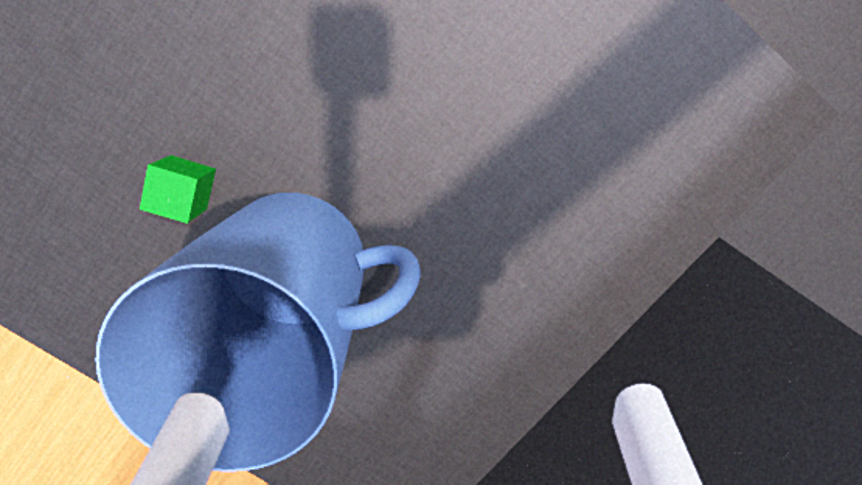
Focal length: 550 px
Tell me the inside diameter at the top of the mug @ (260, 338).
3.5 inches
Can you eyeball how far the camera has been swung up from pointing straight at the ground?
21 degrees
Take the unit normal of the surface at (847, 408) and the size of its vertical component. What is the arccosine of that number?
90 degrees
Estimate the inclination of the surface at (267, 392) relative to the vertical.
2 degrees
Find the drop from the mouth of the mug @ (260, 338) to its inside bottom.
4.5 inches
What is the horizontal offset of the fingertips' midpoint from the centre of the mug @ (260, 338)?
3.5 inches
